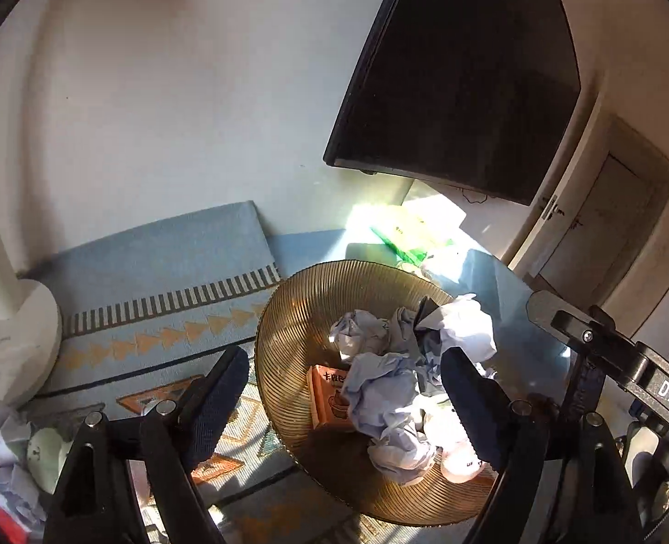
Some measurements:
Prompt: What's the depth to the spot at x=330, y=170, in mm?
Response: ~409 mm

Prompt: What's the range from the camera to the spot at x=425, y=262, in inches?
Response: ~18.7 in

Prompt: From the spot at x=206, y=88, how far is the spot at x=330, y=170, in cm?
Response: ~22.7 cm

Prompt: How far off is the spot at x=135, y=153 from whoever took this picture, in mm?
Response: ~223 mm

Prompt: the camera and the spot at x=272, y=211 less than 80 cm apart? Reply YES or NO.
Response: YES

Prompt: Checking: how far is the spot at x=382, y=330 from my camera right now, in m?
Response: ~0.270 m

